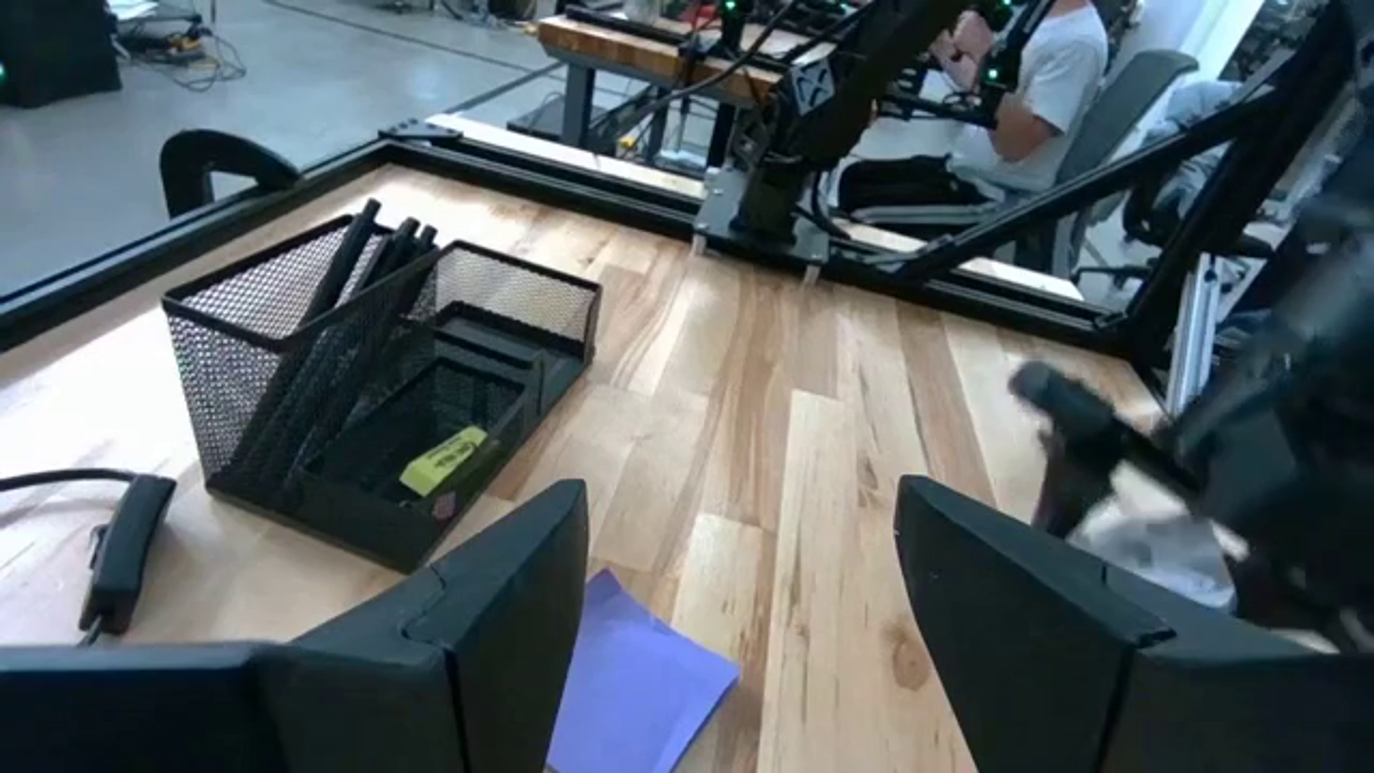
How wide is the organizer, so I know how far to open the claw in centimeters? No need to be exact. Number only. 17
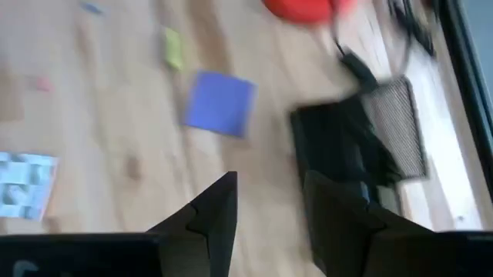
How wide is the purple notepad, so I know how far to open the claw in centimeters? No need to be exact. Number only. 8
